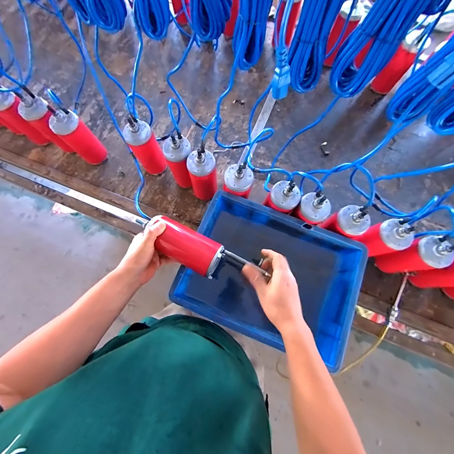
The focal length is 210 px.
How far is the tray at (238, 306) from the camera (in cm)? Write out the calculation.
Edges: (179, 268), (348, 339)
Actual size ≈ 48.5 cm
Size in the image = √((348 - 179)² + (339 - 268)²) = 183 px
Distance = focal length · actual size / size in the image = 210 · 48.5 / 183 = 55.7 cm
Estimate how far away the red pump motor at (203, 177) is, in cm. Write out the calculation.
Edges: (196, 149), (210, 200)
Actual size ≈ 15.1 cm
Size in the image = √((210 - 196)² + (200 - 149)²) = 53 px
Distance = focal length · actual size / size in the image = 210 · 15.1 / 53 = 59.8 cm
